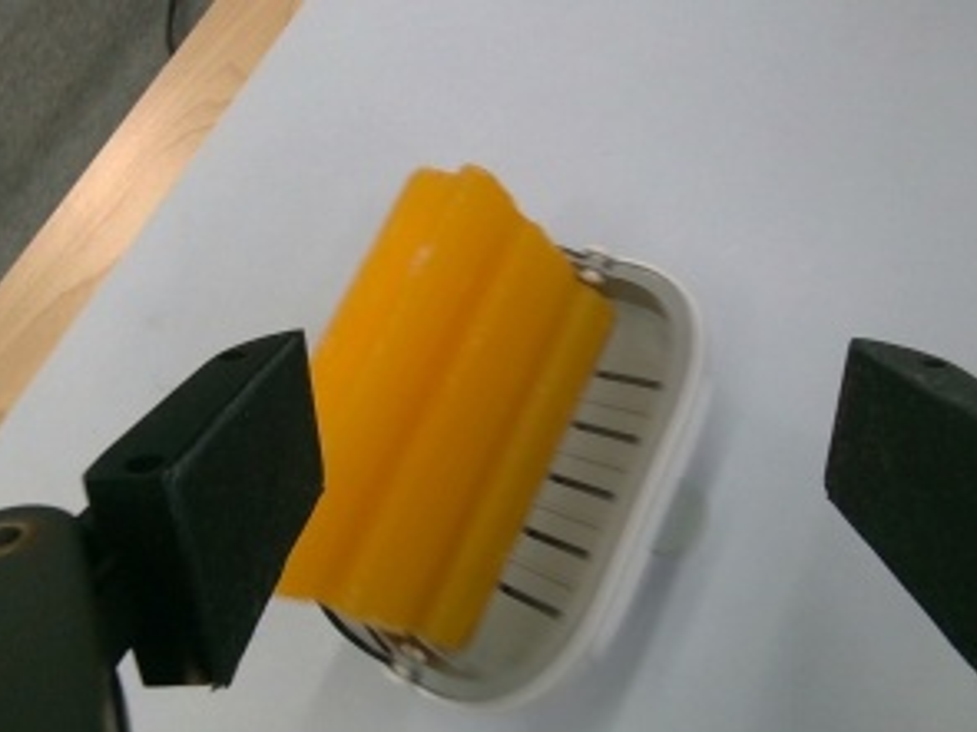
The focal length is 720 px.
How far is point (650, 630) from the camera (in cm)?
22.1
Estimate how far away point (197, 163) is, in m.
0.295
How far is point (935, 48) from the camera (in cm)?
26.8
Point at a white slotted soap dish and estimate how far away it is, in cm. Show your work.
Position in the image: (637, 498)
Edges: (427, 690), (691, 297)
Size in the image = √((691 − 427)² + (690 − 297)²) = 473 px
True size ≈ 12.3 cm
Distance = focal length × true size ÷ size in the image = 720 × 12.3 ÷ 473 = 18.7 cm
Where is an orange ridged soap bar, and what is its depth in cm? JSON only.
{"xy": [465, 412], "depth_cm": 18.3}
